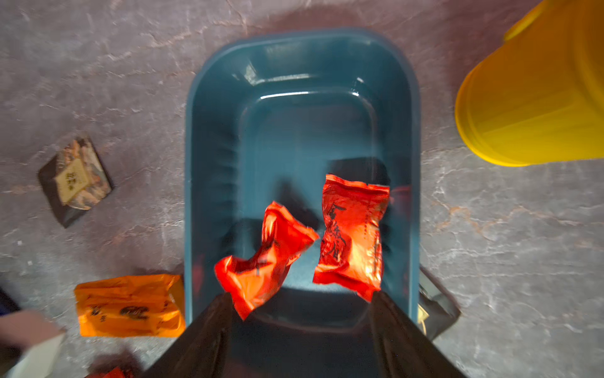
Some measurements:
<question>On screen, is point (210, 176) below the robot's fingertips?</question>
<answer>No</answer>
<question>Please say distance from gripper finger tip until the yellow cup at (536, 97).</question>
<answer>Around 6.3 in</answer>
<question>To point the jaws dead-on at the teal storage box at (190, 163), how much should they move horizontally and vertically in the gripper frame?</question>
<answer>3.2 in left; 1.2 in up</answer>
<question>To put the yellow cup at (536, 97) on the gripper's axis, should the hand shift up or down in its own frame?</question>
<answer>Up</answer>
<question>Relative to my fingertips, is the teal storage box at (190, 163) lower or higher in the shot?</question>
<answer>Higher</answer>
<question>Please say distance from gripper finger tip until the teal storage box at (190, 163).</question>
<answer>Around 4.8 in</answer>
